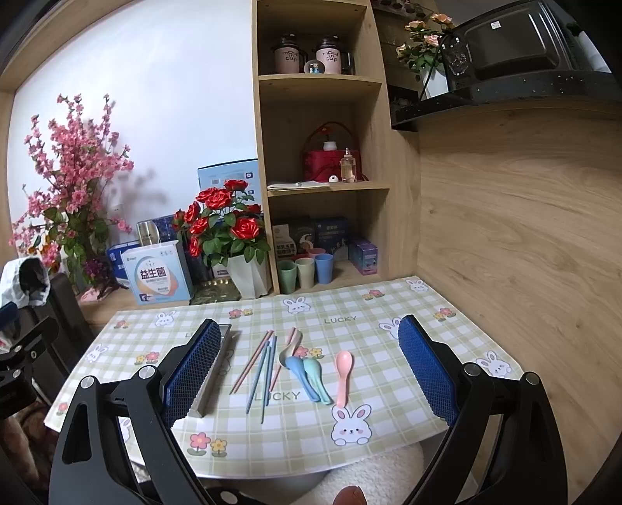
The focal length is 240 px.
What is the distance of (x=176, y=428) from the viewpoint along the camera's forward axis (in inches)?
12.97

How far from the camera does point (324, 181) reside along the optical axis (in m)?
0.910

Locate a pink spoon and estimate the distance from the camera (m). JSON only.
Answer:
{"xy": [343, 373], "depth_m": 0.466}

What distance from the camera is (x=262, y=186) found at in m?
0.697

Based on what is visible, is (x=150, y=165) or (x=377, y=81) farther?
(x=150, y=165)

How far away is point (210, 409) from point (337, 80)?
0.958m

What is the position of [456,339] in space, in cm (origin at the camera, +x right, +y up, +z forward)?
(39.1, -21.1, 51.4)

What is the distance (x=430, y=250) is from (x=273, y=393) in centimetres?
68.4

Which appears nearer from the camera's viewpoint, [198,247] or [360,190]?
[198,247]

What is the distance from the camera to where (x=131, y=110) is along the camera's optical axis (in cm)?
79.2

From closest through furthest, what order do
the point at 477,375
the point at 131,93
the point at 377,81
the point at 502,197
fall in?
the point at 477,375 < the point at 502,197 < the point at 377,81 < the point at 131,93

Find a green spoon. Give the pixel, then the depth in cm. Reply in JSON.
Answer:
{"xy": [317, 377], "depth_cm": 46.2}

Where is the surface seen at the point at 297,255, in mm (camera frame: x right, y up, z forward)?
(-38, 13, 998)

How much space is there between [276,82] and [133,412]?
32.63 inches

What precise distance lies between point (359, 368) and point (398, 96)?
3.565ft

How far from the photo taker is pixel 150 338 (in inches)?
23.60

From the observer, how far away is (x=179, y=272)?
83.6 cm

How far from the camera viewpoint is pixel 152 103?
2.650 feet

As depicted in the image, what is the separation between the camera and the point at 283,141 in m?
0.942
